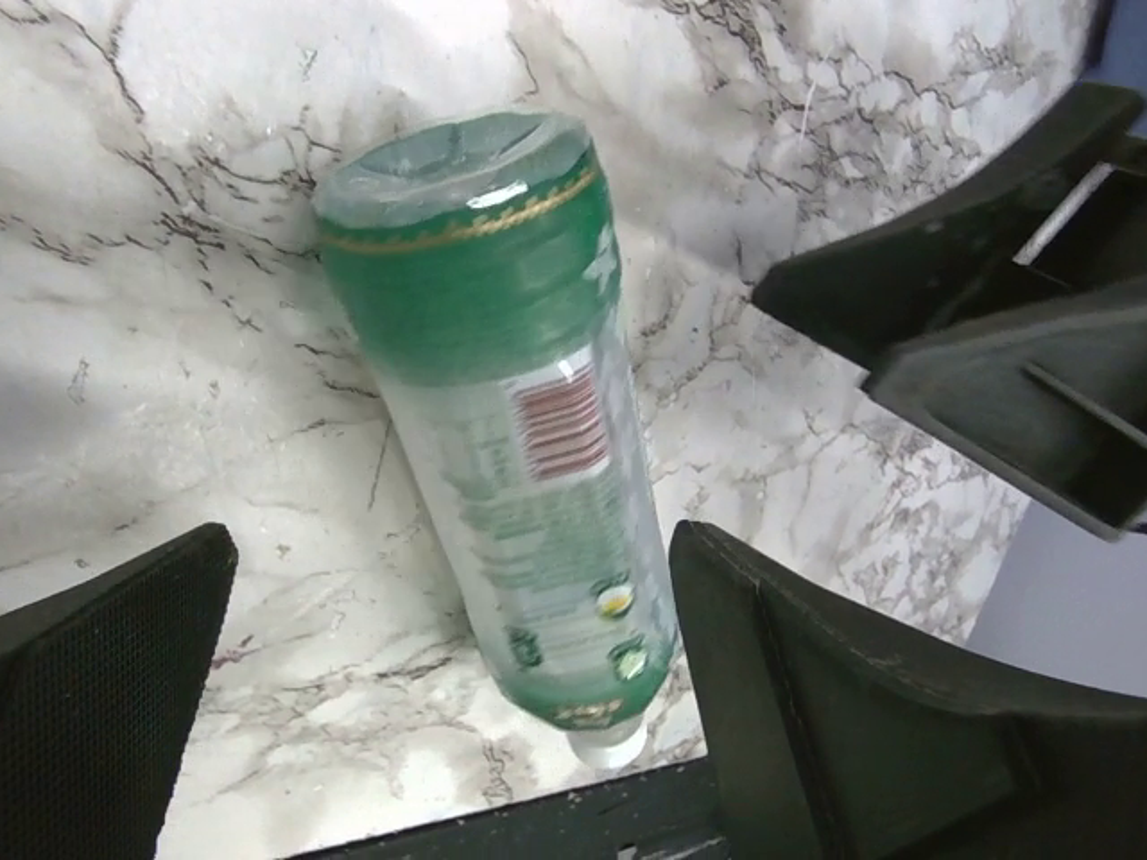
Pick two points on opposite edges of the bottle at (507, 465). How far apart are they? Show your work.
Real span ≈ 16.8 cm
Edge pixels: (447, 124), (554, 726)
Span in pixels = √((554 - 447)² + (726 - 124)²) = 611 px
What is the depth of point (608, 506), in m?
0.188
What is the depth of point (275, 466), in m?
0.202
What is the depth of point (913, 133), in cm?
35.3
